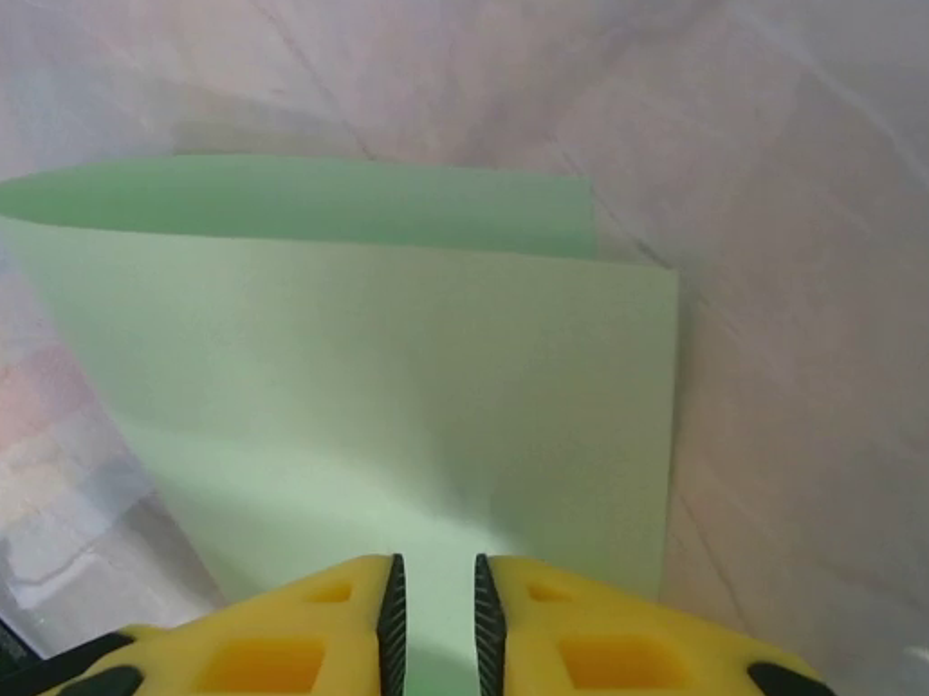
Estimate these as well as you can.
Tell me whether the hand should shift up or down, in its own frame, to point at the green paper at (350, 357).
up
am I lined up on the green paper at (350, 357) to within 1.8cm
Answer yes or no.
no
